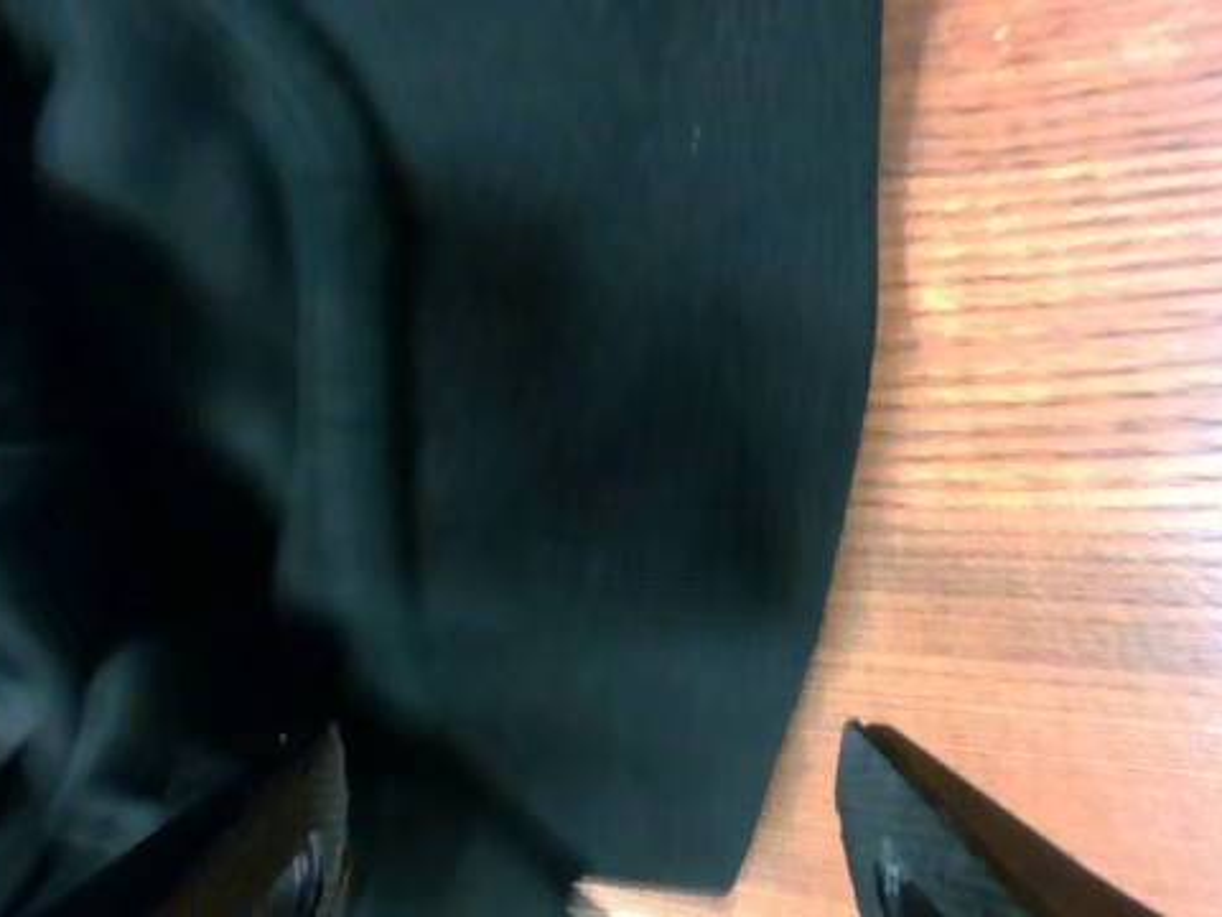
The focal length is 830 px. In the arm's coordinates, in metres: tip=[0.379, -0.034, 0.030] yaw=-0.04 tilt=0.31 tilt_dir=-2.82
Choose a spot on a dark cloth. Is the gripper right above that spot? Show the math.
Dark cloth: pixel (339, 304)
Going straight down, the gripper lands at: (681, 572)
Error right in the image ≈ -0.051 m
Error up in the image ≈ 0.038 m
Image right, in the arm's axes = (cos(yaw), sin(yaw)) = (cos(-0.04), sin(-0.04)) = (0.999, -0.040)
Image up, in the arm's axes = (-sin(yaw), cos(yaw)) = (0.040, 0.999)
Move = error right · image right + error up · image up = -0.051 · (0.999, -0.040) + 0.038 · (0.040, 0.999) = (-0.049, 0.040) m
Goal = tip + move = (0.379, -0.034) + (-0.049, 0.040) = (0.330, 0.006) m
Length of the move = √((-0.049)² + 0.040²) = 0.063 m
Lined up (within 0.02 m)? 0.063 ≥ 0.02, so no
